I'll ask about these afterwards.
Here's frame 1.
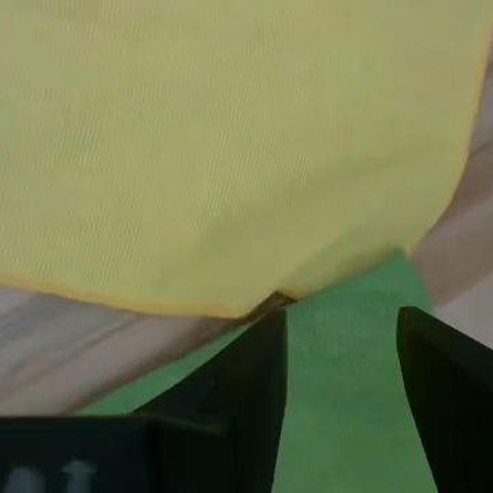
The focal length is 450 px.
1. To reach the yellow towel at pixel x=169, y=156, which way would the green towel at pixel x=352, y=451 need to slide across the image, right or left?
Left
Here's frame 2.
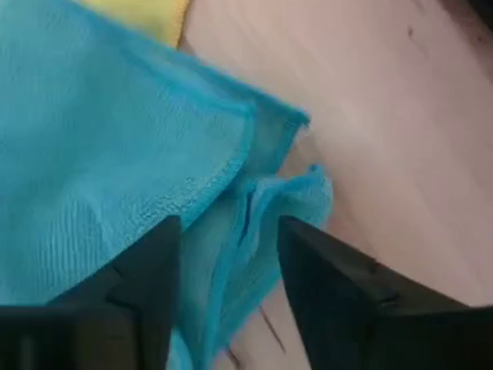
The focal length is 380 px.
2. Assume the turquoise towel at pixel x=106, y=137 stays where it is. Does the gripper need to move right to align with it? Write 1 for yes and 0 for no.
0
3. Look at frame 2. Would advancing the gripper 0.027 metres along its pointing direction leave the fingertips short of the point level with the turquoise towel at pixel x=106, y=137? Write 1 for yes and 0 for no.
1
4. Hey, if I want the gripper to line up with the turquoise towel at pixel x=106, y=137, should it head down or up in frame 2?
Up
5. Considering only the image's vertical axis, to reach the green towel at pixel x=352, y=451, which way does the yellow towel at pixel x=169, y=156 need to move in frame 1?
Down
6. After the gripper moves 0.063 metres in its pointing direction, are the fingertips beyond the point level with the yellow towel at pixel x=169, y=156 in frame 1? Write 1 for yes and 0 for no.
0
